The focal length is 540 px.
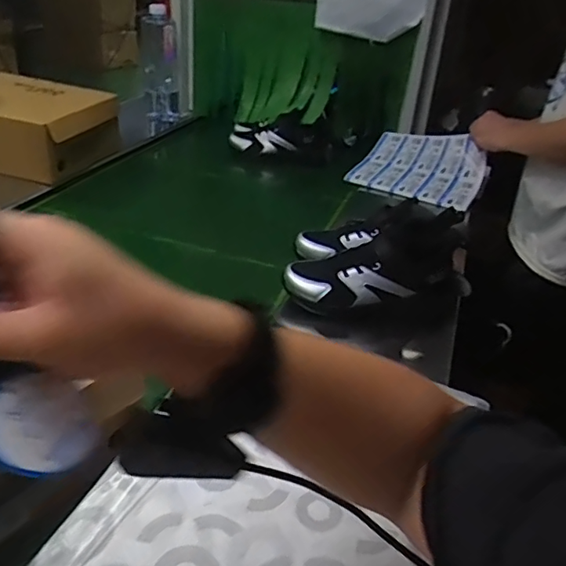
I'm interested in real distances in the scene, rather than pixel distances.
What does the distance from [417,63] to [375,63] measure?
0.319 feet

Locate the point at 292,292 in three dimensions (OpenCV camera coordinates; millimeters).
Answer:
(13, 12, 725)

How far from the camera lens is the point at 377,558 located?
381mm

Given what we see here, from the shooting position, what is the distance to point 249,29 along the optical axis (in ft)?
4.016

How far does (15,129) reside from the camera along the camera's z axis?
939 millimetres

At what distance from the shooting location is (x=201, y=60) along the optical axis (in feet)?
4.435

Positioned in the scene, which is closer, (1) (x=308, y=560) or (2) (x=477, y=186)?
(1) (x=308, y=560)

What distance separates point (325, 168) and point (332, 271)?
498 mm

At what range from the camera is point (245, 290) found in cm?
84.2

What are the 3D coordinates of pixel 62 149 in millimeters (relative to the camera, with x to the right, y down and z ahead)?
(-401, -243, 975)

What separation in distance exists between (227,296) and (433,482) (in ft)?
1.962

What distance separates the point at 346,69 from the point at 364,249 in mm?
653

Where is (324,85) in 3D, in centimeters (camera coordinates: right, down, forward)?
(9.4, -44.6, 120.8)

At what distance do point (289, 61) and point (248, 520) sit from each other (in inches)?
41.83

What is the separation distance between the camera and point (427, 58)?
1.058m

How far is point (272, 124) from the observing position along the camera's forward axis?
1201 mm

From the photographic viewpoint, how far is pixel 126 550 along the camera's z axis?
38.1 cm

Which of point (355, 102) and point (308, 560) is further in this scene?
point (355, 102)

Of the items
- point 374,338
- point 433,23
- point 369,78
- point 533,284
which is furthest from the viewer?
point 369,78

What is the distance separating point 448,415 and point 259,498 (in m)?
0.182

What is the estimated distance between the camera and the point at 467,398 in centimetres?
51.6

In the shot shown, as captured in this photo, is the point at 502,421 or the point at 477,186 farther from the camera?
the point at 477,186

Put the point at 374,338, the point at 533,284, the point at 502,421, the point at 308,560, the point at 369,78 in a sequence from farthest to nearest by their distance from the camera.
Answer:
the point at 369,78 > the point at 533,284 > the point at 374,338 > the point at 308,560 > the point at 502,421
